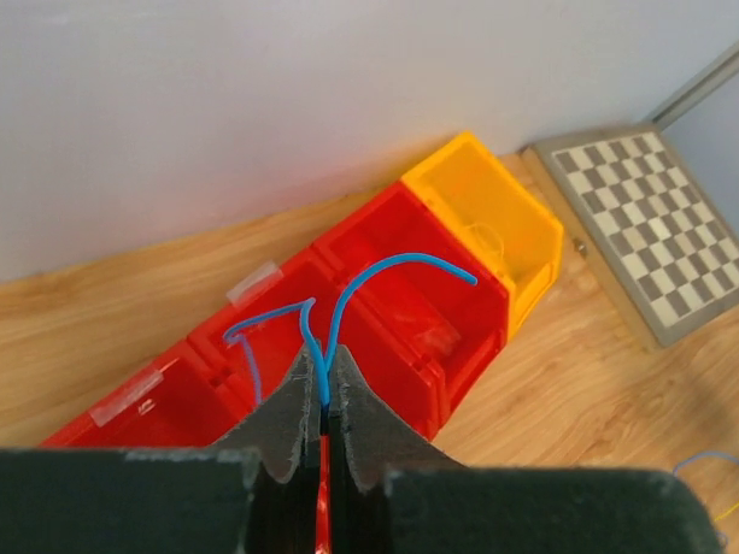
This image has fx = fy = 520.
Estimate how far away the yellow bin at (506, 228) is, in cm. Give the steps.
True size ≈ 18.0 cm
Edges: (443, 147), (543, 293)
Apparent size = √((543 − 443)² + (293 − 147)²) = 177 px
Distance from the camera = focal length × true size ÷ apparent size = 520 × 18.0 ÷ 177 = 52.9 cm
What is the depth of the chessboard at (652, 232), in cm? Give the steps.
True size ≈ 28.6 cm
Edges: (589, 133), (708, 319)
Apparent size = √((708 − 589)² + (319 − 133)²) = 221 px
Distance from the camera = focal length × true size ÷ apparent size = 520 × 28.6 ÷ 221 = 67.3 cm
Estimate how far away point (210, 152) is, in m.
0.37
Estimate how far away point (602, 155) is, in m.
0.70
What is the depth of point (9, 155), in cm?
28.1
